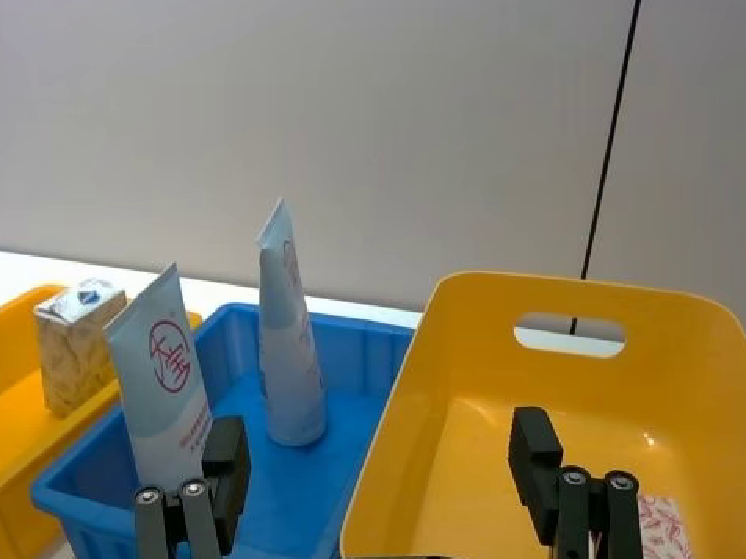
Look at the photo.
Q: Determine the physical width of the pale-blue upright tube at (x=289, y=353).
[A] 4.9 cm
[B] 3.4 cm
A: B
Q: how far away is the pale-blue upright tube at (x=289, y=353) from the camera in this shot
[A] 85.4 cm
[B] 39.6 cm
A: B
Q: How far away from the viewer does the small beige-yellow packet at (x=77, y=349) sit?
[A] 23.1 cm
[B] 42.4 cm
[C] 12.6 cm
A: B
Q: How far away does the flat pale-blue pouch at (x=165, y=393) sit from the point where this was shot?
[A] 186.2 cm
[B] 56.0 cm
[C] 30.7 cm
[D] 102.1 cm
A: C
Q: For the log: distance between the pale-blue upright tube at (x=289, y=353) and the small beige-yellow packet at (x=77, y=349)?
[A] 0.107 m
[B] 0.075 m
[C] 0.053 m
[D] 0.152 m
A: D
